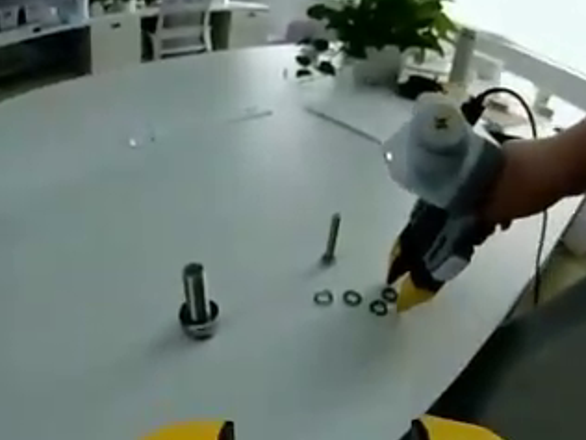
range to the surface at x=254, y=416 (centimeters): 27.4
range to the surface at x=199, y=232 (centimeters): 45.3
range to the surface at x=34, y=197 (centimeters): 48.7
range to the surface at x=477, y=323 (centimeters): 36.9
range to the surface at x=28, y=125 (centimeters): 70.4
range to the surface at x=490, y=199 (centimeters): 27.7
